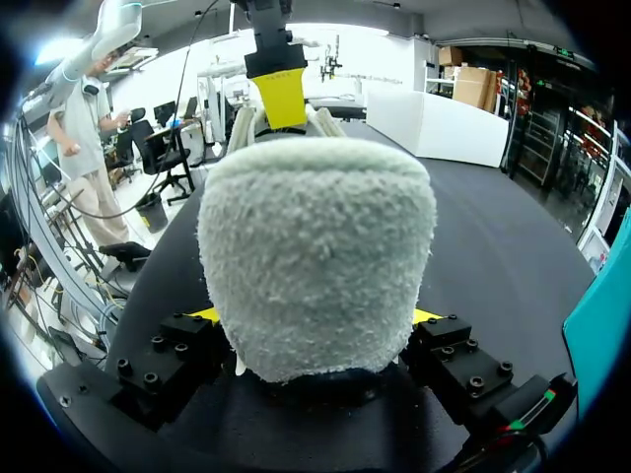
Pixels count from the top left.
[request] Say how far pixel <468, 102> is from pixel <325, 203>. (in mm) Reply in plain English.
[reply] approx 3688 mm
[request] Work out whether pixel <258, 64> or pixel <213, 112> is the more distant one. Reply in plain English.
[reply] Probably pixel <213, 112>.
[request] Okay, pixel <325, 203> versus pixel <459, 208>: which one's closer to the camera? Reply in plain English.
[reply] Pixel <325, 203> is closer to the camera.
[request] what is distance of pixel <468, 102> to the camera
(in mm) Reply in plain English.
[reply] Pixel <468, 102> sits about 2095 mm away.
